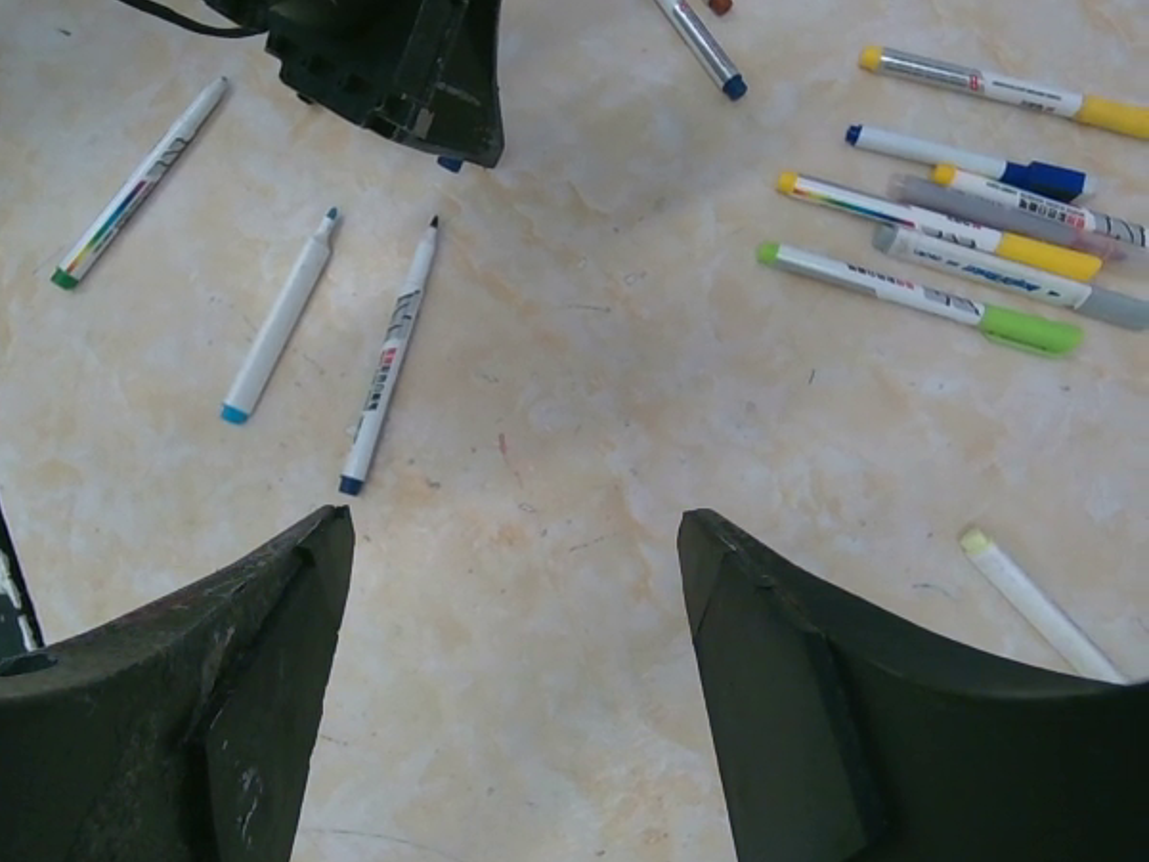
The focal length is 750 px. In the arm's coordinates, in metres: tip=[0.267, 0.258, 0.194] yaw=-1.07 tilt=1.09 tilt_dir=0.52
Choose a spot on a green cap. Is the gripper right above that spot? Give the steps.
Green cap: pixel (1027, 331)
Where the gripper would land: (537, 554)
Gap right in the picture ≈ 0.214 m
Gap up in the picture ≈ 0.095 m
Picture right, in the arm's axes = (cos(yaw), sin(yaw)) = (cos(-1.07), sin(-1.07)) = (0.480, -0.877)
Picture up, in the arm's axes = (-sin(yaw), cos(yaw)) = (0.877, 0.480)
Move = gap right × picture right + gap up × picture up = 0.214 × (0.480, -0.877) + 0.095 × (0.877, 0.480) = (0.186, -0.142) m
Target = tip + move = (0.267, 0.258) + (0.186, -0.142) = (0.453, 0.116) m
Length of the move = √(0.186² + (-0.142)²) = 0.234 m
Lined up (within 0.02 m)? 0.234 ≥ 0.02, so no
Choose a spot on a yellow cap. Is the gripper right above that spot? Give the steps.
Yellow cap: pixel (1062, 260)
Where the gripper would land: (537, 554)
Gap right in the picture ≈ 0.230 m
Gap up in the picture ≈ 0.126 m
Picture right, in the arm's axes = (cos(yaw), sin(yaw)) = (cos(-1.07), sin(-1.07)) = (0.480, -0.877)
Picture up, in the arm's axes = (-sin(yaw), cos(yaw)) = (0.877, 0.480)
Move = gap right × picture right + gap up × picture up = 0.230 × (0.480, -0.877) + 0.126 × (0.877, 0.480) = (0.221, -0.141) m
Target = tip + move = (0.267, 0.258) + (0.221, -0.141) = (0.488, 0.117) m
Length of the move = √(0.221² + (-0.141)²) = 0.262 m
Lined up (within 0.02 m)? 0.262 ≥ 0.02, so no
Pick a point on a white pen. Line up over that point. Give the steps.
White pen: pixel (408, 306)
Where the gripper would land: (537, 554)
Gap right in the picture ≈ -0.059 m
Gap up in the picture ≈ 0.111 m
Picture right, in the arm's axes = (cos(yaw), sin(yaw)) = (cos(-1.07), sin(-1.07)) = (0.480, -0.877)
Picture up, in the arm's axes = (-sin(yaw), cos(yaw)) = (0.877, 0.480)
Move = gap right × picture right + gap up × picture up = -0.059 × (0.480, -0.877) + 0.111 × (0.877, 0.480) = (0.069, 0.105) m
Target = tip + move = (0.267, 0.258) + (0.069, 0.105) = (0.336, 0.363) m
Length of the move = √(0.069² + 0.105²) = 0.126 m
Lined up to begin with (within 0.02 m)? 0.126 ≥ 0.02, so no
